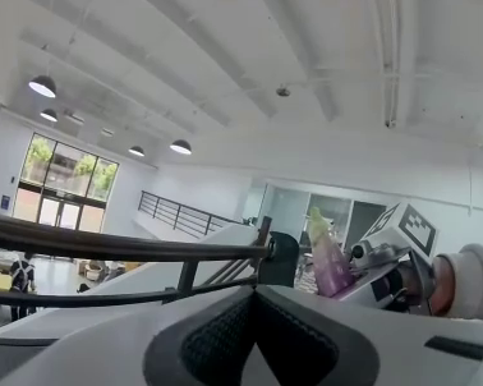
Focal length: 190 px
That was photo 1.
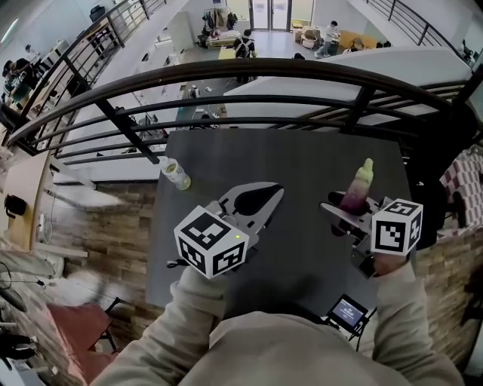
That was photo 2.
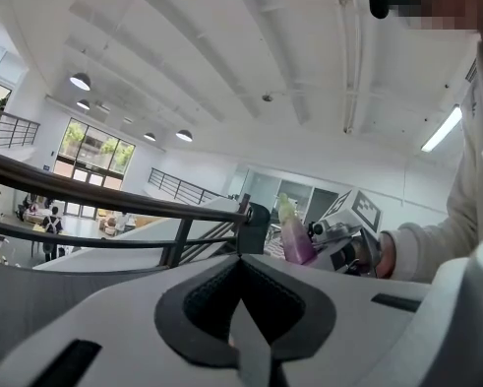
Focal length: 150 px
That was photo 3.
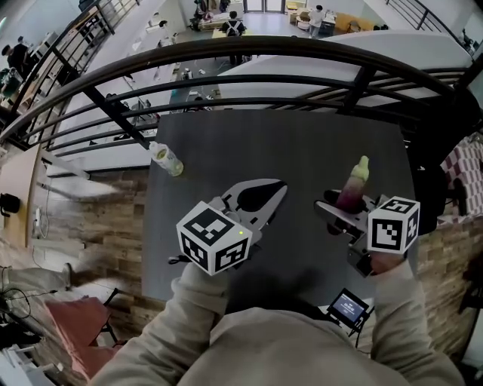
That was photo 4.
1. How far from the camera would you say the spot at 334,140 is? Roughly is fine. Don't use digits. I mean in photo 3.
three hundred nine centimetres
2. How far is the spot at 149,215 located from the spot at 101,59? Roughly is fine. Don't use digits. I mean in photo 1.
five hundred twenty-four centimetres
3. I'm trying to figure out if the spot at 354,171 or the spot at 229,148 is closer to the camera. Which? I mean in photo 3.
the spot at 354,171
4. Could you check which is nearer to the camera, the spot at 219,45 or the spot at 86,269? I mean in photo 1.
the spot at 219,45
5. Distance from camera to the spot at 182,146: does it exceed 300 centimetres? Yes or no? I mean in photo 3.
yes
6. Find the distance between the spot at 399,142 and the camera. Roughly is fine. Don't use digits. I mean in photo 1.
two hundred seventy-two centimetres
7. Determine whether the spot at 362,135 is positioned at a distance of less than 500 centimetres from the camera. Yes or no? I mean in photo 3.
yes
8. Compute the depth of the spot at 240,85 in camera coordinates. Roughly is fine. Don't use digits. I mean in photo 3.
three hundred eleven centimetres
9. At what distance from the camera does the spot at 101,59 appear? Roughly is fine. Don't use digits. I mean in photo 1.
three hundred twenty-six centimetres
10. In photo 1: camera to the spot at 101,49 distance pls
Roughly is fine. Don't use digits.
two hundred ninety-five centimetres
